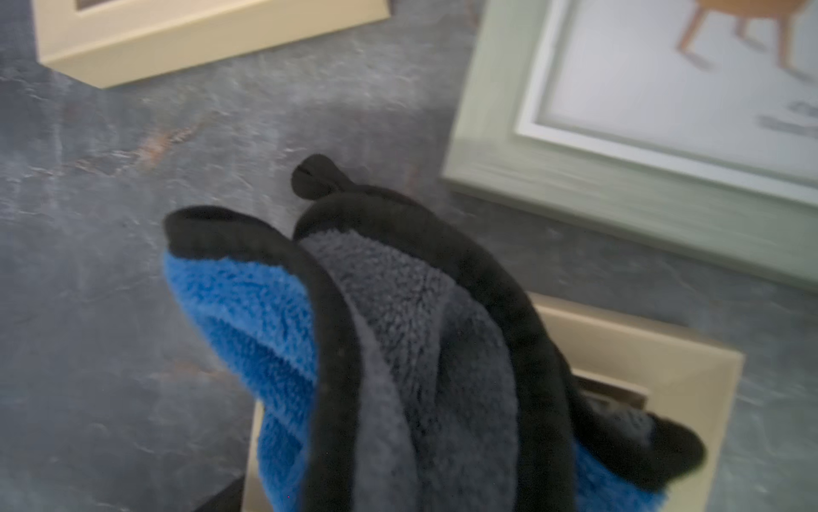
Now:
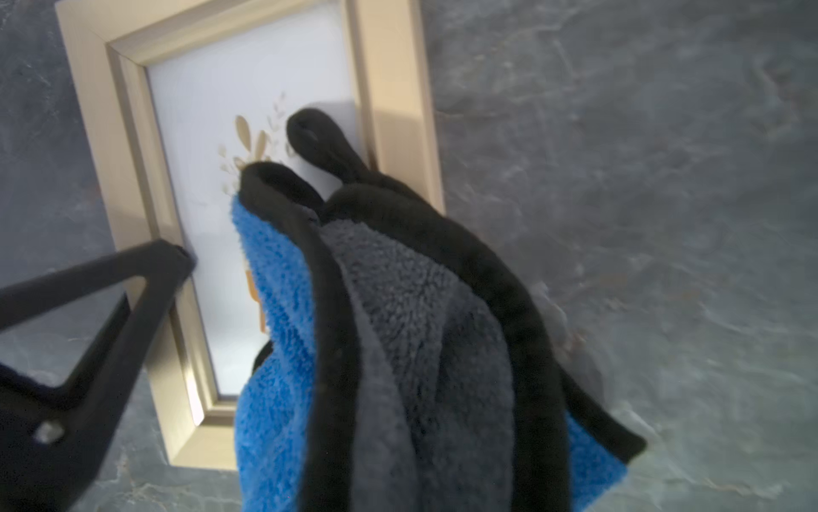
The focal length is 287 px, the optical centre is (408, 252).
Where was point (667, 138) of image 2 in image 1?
out of view
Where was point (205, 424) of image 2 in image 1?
out of view
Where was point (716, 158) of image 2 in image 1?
out of view
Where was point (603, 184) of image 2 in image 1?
out of view
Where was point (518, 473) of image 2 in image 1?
on the gripper
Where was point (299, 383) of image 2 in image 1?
moved
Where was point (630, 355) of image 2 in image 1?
out of view
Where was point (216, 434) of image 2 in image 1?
out of view
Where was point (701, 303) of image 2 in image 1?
out of view
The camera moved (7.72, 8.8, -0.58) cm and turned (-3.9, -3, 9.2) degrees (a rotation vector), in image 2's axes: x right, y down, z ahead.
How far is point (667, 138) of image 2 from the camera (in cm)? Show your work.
Match in image 1: out of view, so can't triangulate
Estimated depth ~ 9.2 cm
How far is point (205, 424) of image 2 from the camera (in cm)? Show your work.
Match in image 1: out of view, so can't triangulate
Estimated depth ~ 13.7 cm
